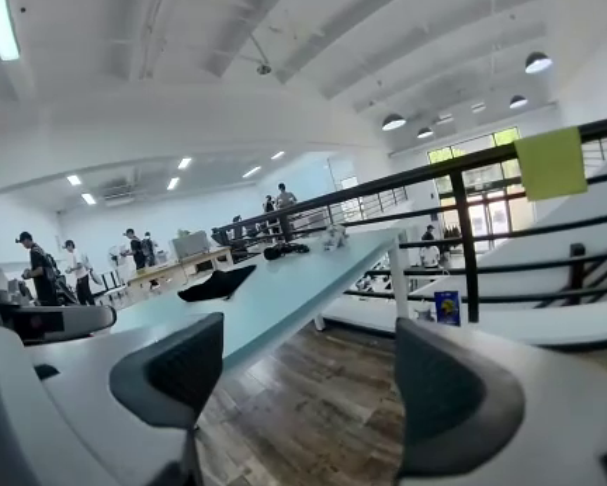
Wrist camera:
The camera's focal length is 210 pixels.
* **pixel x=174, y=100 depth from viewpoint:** 2.44 meters
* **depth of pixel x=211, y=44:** 2.15 meters
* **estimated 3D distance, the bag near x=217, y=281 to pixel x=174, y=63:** 3.44 meters
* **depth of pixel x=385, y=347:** 1.25 meters
